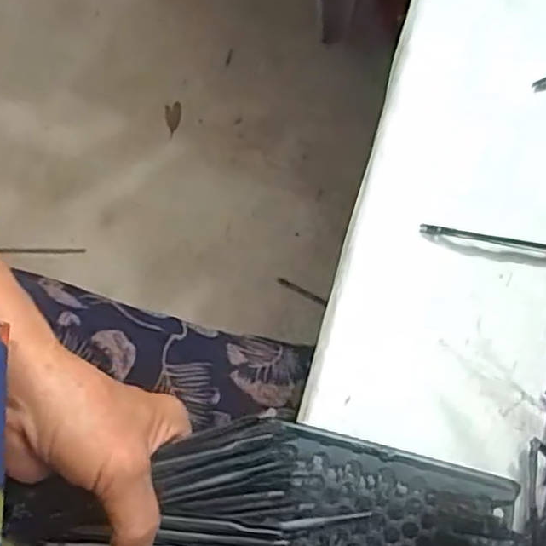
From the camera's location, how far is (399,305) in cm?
46.6

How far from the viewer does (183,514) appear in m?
0.332

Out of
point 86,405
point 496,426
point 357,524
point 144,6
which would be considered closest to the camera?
point 86,405

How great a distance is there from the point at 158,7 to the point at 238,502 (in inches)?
41.89

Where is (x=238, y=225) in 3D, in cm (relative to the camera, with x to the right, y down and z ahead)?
(-5.6, -7.7, 109.3)

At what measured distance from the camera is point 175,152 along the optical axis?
114.1 centimetres

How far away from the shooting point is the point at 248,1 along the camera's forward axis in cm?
120.5

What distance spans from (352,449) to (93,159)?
90.0cm

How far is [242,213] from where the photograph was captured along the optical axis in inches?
43.34

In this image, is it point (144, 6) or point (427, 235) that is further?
point (144, 6)

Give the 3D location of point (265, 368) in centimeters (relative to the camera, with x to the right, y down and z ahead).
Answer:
(-0.5, 6.9, 48.6)

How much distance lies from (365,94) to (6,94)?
0.602 m

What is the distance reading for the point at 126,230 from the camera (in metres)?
1.111

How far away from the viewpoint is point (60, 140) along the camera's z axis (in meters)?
1.140

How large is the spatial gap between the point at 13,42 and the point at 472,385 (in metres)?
1.081

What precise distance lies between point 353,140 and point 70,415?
2.902 feet

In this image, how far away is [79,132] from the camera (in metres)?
1.143

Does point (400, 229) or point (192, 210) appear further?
point (192, 210)

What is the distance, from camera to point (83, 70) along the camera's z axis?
118.6 centimetres

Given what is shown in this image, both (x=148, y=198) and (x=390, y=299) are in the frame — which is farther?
(x=148, y=198)

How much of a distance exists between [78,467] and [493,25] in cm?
45.3

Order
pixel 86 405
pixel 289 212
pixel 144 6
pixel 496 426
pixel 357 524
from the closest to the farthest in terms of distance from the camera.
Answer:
1. pixel 86 405
2. pixel 357 524
3. pixel 496 426
4. pixel 289 212
5. pixel 144 6

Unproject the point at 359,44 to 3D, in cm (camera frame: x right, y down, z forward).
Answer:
(15.0, -39.2, 115.7)
